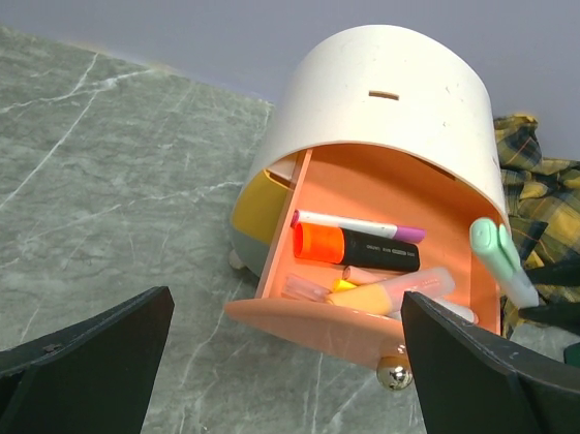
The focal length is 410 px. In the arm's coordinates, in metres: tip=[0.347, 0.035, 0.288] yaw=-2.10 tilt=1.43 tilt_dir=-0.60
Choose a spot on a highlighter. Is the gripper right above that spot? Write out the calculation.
Highlighter: at (319, 243)
Spot straight below the gripper: (162, 407)
Error right in the image ≈ 0.059 m
Error up in the image ≈ 0.084 m
Image right, in the arm's axes = (cos(yaw), sin(yaw)) = (cos(-2.10), sin(-2.10)) = (-0.505, -0.863)
Image up, in the arm's axes = (-sin(yaw), cos(yaw)) = (0.863, -0.505)
Move = error right × image right + error up × image up = 0.059 × (-0.505, -0.863) + 0.084 × (0.863, -0.505) = (0.043, -0.093) m
New position = tip + move = (0.347, 0.035) + (0.043, -0.093) = (0.390, -0.058) m
Distance to move = √(0.043² + (-0.093)²) = 0.102 m
Lined up (within 0.02 m)? 0.102 ≥ 0.02, so no
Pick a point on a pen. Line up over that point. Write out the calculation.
Pen: at (492, 245)
Spot straight below the gripper: (162, 407)
Error right in the image ≈ 0.136 m
Error up in the image ≈ 0.065 m
Image right, in the arm's axes = (cos(yaw), sin(yaw)) = (cos(-2.10), sin(-2.10)) = (-0.505, -0.863)
Image up, in the arm's axes = (-sin(yaw), cos(yaw)) = (0.863, -0.505)
Move = error right × image right + error up × image up = 0.136 × (-0.505, -0.863) + 0.065 × (0.863, -0.505) = (-0.013, -0.150) m
New position = tip + move = (0.347, 0.035) + (-0.013, -0.150) = (0.334, -0.115) m
Distance to move = √((-0.013)² + (-0.150)²) = 0.151 m
Lined up before moving (within 0.02 m)? 0.151 ≥ 0.02, so no
